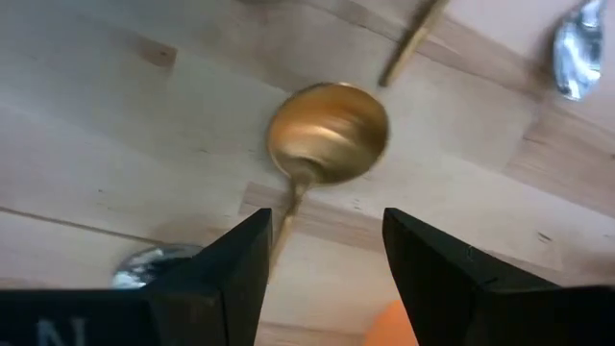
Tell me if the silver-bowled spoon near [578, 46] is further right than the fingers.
Yes.
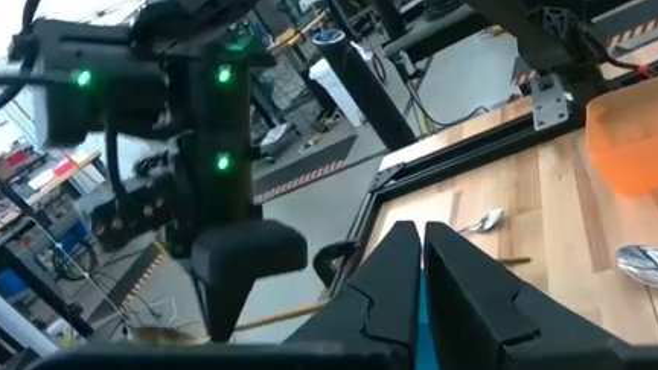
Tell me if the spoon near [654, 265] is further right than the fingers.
Yes.
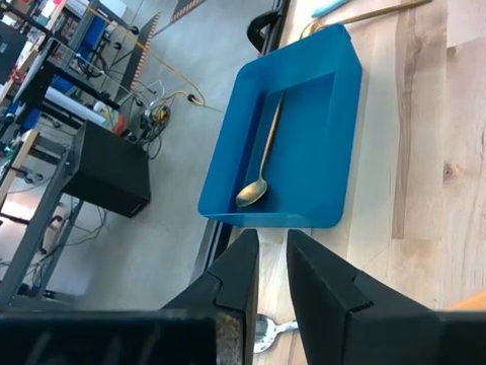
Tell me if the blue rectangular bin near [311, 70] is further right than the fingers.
Yes.
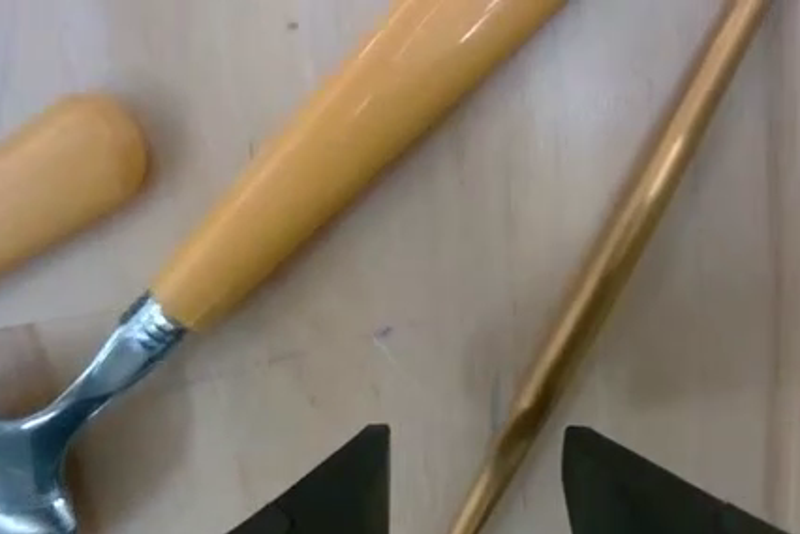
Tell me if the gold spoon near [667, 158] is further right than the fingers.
Yes.
